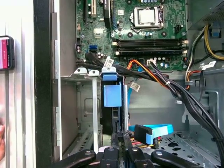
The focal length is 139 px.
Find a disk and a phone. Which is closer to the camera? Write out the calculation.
Disk: pixel (112, 94), depth ~ 16.6 cm
Phone: pixel (5, 52), depth ~ 31.4 cm
Depths: 16.6 < 31.4
Closer to the camera: disk
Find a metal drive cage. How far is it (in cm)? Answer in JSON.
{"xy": [85, 105], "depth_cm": 31.9}
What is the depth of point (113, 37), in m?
0.305
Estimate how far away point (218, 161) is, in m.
0.201
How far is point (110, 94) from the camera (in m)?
0.166
